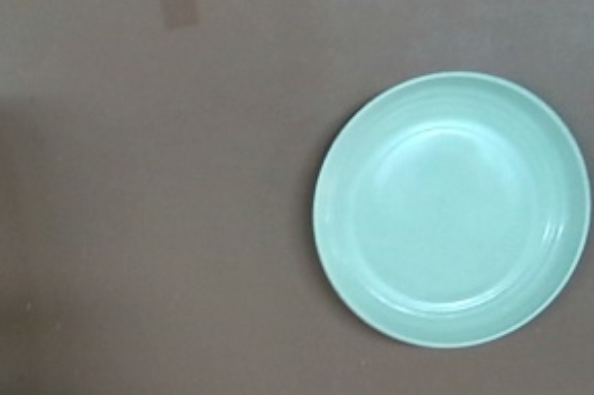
Input: how wide would u say the pale mint-green plate @ [451, 209] is
Answer in a sentence.
Output: From the image, the width of the pale mint-green plate @ [451, 209] is estimated at 20 centimeters.
Input: What's the range from the camera to the pale mint-green plate @ [451, 209]? Answer in a sentence.
Output: The pale mint-green plate @ [451, 209] has a depth from the camera of 59 centimeters.
